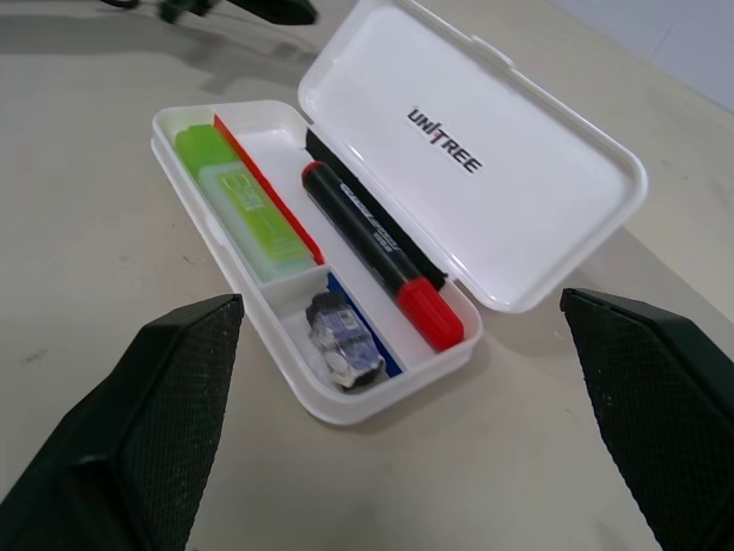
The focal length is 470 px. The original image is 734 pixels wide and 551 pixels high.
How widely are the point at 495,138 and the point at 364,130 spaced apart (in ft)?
0.279

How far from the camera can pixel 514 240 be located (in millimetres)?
224

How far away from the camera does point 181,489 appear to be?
0.069m

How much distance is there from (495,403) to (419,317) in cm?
5.1

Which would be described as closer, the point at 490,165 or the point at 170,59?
the point at 490,165

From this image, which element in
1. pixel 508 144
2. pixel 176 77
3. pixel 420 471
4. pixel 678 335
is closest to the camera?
pixel 678 335

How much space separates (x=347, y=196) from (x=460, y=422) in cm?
13.0

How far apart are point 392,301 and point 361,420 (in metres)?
0.070

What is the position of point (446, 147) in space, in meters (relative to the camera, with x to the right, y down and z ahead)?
(0.042, -0.068, 0.250)

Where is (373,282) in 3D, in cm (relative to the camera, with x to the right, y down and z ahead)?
(0.3, 0.4, 24.5)

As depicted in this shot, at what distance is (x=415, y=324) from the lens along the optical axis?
8.96 inches

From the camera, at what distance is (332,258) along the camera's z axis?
25.2 cm

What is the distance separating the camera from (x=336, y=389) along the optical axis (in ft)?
0.633

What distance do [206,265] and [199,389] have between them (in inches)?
6.38

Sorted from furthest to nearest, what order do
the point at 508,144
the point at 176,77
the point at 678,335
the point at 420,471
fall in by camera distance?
the point at 176,77 → the point at 508,144 → the point at 420,471 → the point at 678,335

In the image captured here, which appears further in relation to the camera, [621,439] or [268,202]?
[268,202]

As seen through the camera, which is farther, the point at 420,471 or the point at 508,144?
the point at 508,144

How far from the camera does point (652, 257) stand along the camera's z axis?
0.326 metres

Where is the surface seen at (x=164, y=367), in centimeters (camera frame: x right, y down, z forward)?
(-2.8, 1.3, 6.6)

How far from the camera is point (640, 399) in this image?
0.246 ft

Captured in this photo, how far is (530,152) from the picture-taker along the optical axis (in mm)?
224

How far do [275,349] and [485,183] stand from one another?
13.0 centimetres

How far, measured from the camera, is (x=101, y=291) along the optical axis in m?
0.202
